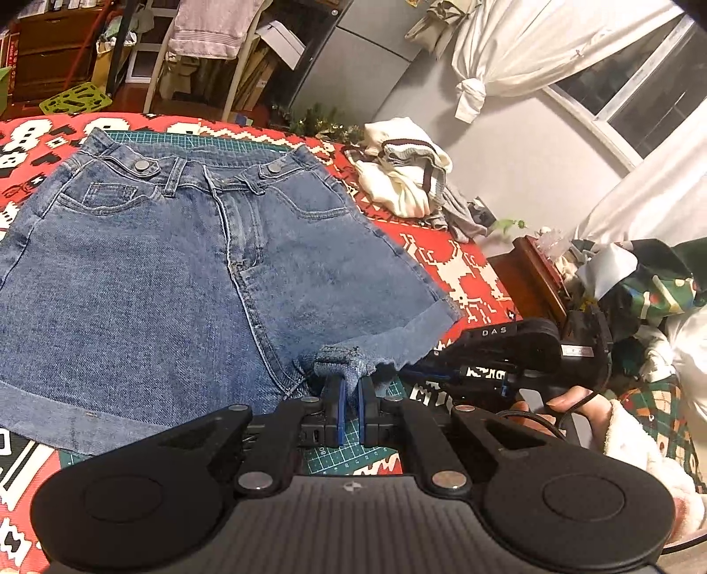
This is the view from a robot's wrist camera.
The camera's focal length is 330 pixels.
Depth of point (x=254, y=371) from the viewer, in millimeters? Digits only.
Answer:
233
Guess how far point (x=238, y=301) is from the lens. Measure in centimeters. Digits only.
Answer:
26.2
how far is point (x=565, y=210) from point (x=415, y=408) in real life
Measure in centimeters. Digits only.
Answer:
130.3
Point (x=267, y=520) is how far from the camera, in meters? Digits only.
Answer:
0.047
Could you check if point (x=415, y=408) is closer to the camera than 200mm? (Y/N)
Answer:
Y
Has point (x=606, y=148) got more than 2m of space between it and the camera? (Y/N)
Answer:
N
